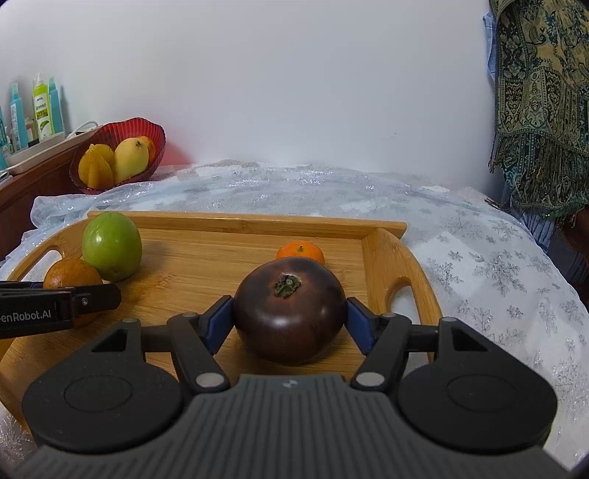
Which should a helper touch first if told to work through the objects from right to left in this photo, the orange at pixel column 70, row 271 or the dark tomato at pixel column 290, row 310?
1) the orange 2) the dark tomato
2)
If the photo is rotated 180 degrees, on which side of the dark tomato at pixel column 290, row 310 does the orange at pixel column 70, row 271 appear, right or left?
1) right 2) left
1)
